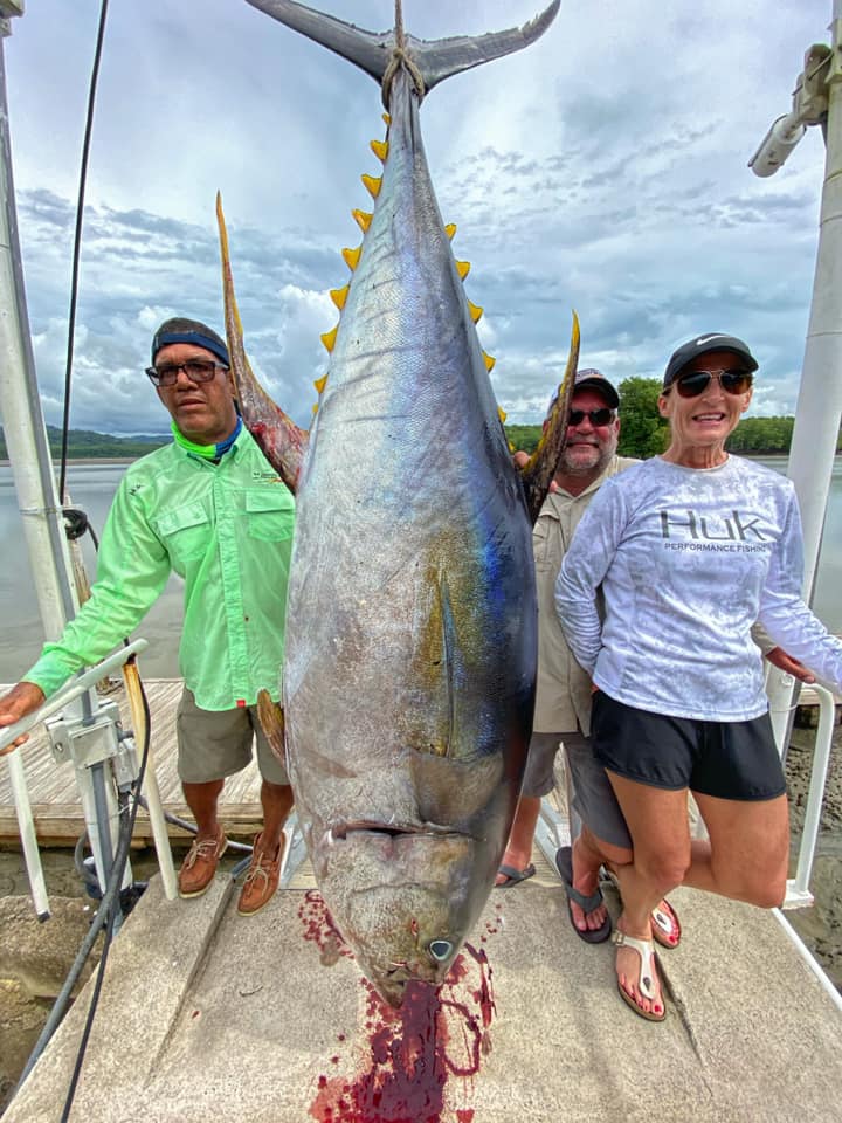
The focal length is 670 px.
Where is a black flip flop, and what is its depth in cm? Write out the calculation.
Position in the image: (581, 900)
Edge pixels: (559, 849), (600, 943)
Size in pixels = √((600 − 559)² + (943 − 849)²) = 103 px
Actual size ≈ 25.0 cm
Depth = focal length × actual size ÷ size in pixels = 670 × 25.0 ÷ 103 = 162.6 cm
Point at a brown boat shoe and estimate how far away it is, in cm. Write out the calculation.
Position in the image: (260, 879)
Edge pixels: (248, 915), (282, 835)
Size in pixels = √((282 − 248)² + (915 − 835)²) = 87 px
Actual size ≈ 22.1 cm
Depth = focal length × actual size ÷ size in pixels = 670 × 22.1 ÷ 87 = 170.2 cm
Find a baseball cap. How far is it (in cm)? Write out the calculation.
Position in the image: (704, 349)
Edge pixels: (667, 364), (745, 345)
Size in pixels = √((745 − 667)² + (364 − 345)²) = 80 px
Actual size ≈ 15.5 cm
Depth = focal length × actual size ÷ size in pixels = 670 × 15.5 ÷ 80 = 129.8 cm
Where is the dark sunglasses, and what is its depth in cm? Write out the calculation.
Position in the image: (705, 379)
Edge pixels: (667, 387), (751, 379)
Size in pixels = √((751 − 667)² + (387 − 379)²) = 84 px
Actual size ≈ 16.3 cm
Depth = focal length × actual size ÷ size in pixels = 670 × 16.3 ÷ 84 = 130.0 cm
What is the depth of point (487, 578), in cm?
105.7
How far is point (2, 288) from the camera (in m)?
1.446
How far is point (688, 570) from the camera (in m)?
1.282
